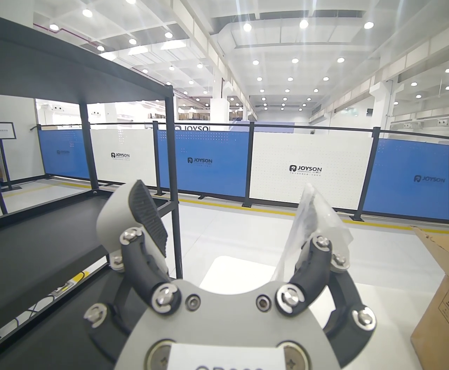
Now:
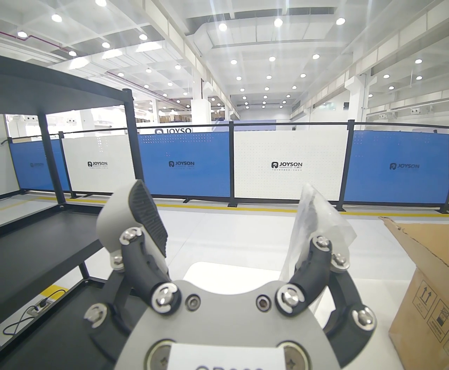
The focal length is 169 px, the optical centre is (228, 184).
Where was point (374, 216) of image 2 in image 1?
[394, 229]
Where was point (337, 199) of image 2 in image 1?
[356, 208]
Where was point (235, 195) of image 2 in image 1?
[250, 196]
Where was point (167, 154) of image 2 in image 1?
[184, 150]
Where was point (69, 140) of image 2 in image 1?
[93, 131]
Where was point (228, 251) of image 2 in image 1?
[241, 250]
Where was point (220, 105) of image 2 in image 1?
[238, 105]
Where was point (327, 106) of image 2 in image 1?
[349, 111]
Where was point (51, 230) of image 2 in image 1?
[88, 214]
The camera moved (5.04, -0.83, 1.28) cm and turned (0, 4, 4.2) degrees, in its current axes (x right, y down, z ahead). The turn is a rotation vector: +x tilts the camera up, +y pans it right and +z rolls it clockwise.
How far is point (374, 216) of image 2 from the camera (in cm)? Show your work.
Match in image 1: (394, 229)
Lens distortion: too large to triangulate
Depth by eye ≈ 202.7 cm
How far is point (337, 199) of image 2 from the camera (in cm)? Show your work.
Match in image 1: (356, 208)
Lens distortion: small
Without the rotation = (356, 208) rotated by (0, -4, -4.2) degrees = (340, 198)
Shift in x = 340 - 337 = 3 px, too small to triangulate
Depth by eye ≈ 222.6 cm
